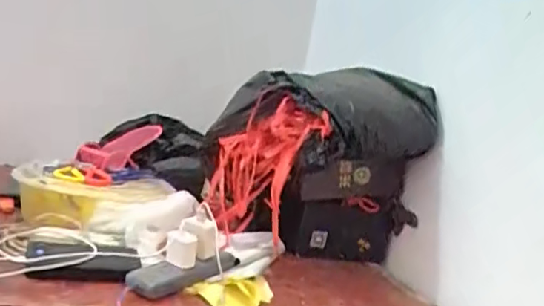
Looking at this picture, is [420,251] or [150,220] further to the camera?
[420,251]

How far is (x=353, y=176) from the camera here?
105.3 cm

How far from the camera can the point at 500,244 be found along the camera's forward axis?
1.069m

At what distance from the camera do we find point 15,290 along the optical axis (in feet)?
2.341

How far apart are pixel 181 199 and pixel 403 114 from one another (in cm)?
41.2

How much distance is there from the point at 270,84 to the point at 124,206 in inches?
12.55

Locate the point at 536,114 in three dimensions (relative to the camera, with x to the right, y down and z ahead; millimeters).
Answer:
(455, -67, 991)

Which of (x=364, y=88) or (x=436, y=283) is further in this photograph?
(x=436, y=283)

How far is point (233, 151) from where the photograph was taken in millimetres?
1042

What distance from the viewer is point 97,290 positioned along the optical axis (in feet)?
2.528

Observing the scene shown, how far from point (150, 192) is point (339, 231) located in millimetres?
359

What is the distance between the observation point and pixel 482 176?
1.041m

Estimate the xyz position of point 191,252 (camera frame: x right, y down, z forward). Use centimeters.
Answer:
(-11.4, 14.1, 82.1)

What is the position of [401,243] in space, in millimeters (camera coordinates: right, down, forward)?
(250, 174, 1116)

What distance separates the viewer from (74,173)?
3.140ft

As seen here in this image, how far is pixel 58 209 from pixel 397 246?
24.65 inches

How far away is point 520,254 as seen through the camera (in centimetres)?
106.4

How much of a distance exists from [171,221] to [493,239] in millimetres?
592

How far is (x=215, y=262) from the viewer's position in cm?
85.6

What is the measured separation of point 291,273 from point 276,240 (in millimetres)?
65

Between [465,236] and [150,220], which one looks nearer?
[150,220]
